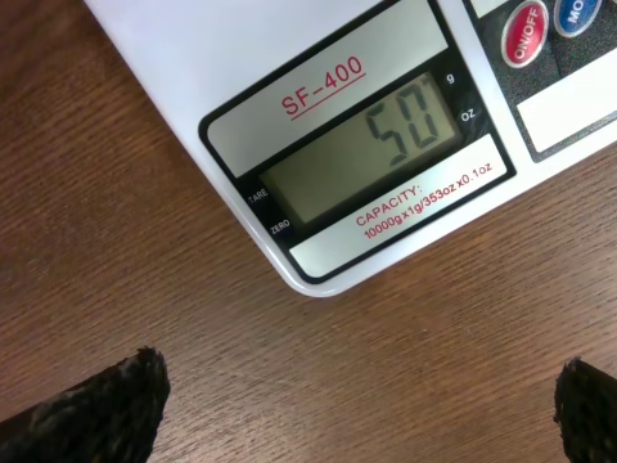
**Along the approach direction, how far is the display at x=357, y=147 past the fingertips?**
39 mm

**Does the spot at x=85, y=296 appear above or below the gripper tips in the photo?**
above

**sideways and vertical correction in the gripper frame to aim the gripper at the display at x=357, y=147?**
2 mm left; 44 mm up

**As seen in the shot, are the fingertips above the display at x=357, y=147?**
no

